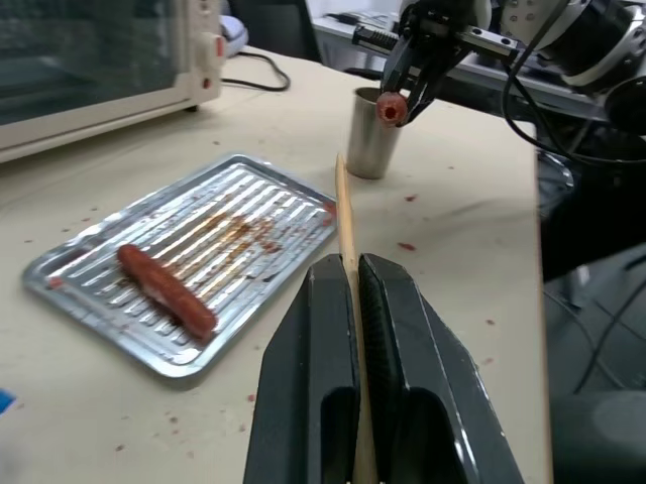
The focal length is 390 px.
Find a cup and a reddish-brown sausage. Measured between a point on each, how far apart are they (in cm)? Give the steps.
Cup: at (373, 140), depth ≈ 41.0 cm
Reddish-brown sausage: at (157, 282), depth ≈ 25.2 cm
Gap across the image ≈ 21.0 cm
Depth gap = 41.0 - 25.2 = 15.8 cm
Distance = sqrt(gap across the image^2 + depth gap^2) = sqrt(21.0^2 + 15.8^2) = 26.3 cm
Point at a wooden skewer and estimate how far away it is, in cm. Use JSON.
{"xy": [364, 436], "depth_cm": 6.7}
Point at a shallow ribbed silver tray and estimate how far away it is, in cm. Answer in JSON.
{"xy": [236, 226], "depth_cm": 32.9}
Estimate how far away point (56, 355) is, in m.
0.218
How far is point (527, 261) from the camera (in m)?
0.366
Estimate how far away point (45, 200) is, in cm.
32.4
